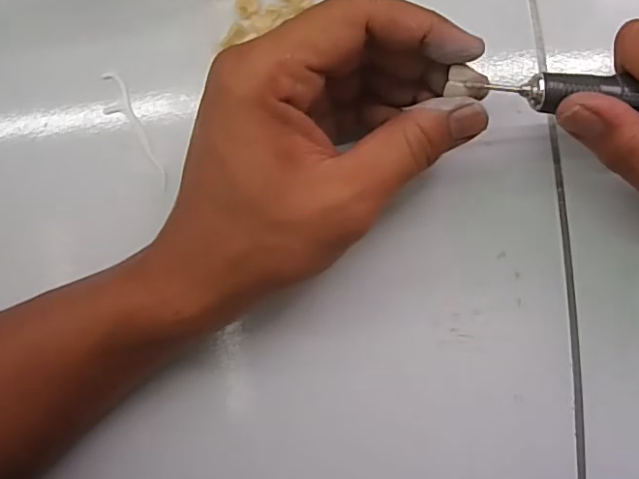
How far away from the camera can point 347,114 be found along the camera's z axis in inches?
9.74

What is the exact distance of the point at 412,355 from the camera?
266 mm

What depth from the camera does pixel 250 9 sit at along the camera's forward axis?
0.893ft

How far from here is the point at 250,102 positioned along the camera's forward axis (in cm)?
19.4

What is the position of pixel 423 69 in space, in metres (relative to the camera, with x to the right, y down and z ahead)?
(0.040, -0.065, 0.220)

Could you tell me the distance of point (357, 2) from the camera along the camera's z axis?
0.190 metres

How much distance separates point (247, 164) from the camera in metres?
0.199

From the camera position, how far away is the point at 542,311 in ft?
0.854

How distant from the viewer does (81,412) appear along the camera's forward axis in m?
0.259

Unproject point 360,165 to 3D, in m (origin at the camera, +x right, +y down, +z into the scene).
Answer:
(0.015, -0.026, 0.209)

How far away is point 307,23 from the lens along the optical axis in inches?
7.55
